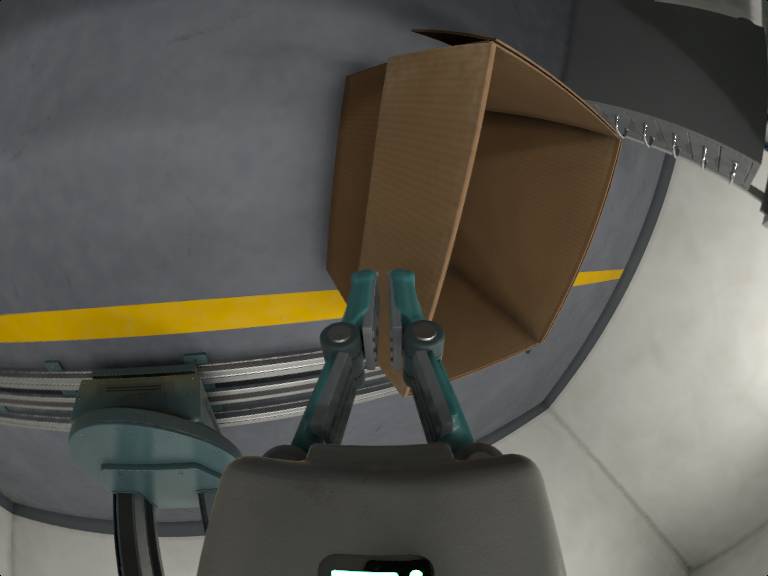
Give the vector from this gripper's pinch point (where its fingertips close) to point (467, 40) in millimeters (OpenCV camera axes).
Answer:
(82, -250, 64)

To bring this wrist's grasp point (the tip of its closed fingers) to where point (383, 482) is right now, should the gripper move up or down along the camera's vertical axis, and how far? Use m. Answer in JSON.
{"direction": "down", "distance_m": 0.028}

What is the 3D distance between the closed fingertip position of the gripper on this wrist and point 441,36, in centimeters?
30.3

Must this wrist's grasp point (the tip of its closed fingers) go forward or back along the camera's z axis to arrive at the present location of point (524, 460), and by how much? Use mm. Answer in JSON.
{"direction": "back", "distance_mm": 89}

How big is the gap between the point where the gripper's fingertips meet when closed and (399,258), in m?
0.18

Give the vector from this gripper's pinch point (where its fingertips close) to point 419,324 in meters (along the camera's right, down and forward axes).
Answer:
(0.013, 0.005, -0.033)

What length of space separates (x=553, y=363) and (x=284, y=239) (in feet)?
6.89

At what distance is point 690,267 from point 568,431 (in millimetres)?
1851

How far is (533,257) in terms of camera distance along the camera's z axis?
48.9 centimetres

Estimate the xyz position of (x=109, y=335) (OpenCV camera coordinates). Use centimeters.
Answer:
(-61.9, 10.7, 43.5)

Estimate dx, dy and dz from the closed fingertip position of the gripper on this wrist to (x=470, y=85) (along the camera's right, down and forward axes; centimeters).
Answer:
(6.9, -16.9, 4.7)

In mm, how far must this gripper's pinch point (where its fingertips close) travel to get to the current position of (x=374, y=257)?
226

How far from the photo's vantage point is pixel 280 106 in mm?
402

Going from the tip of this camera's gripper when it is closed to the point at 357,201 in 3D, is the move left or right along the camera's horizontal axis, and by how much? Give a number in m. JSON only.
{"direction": "left", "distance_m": 0.040}

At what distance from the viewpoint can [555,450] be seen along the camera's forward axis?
196.8cm

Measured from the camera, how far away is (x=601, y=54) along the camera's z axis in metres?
0.46

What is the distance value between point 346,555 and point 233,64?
55.4cm

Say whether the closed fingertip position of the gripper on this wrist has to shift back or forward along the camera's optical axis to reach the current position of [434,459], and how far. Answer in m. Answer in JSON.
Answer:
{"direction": "back", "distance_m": 0.083}

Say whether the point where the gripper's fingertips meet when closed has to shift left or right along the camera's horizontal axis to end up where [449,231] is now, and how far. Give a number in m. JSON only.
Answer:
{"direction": "right", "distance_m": 0.056}

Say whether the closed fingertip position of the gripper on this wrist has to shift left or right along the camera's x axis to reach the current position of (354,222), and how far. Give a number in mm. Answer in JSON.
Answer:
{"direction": "left", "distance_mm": 46}
